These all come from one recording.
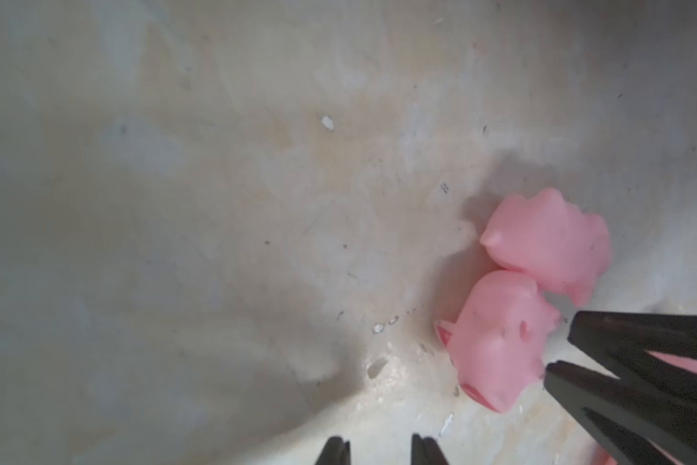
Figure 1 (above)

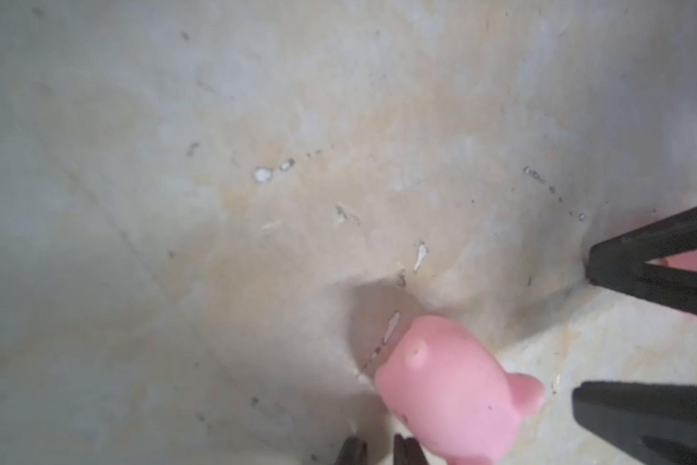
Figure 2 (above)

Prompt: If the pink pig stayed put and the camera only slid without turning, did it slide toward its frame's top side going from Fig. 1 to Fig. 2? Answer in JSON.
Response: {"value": "yes"}

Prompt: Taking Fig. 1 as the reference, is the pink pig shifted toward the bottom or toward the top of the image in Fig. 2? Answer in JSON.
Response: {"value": "toward the bottom"}

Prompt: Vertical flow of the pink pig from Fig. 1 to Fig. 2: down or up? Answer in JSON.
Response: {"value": "down"}

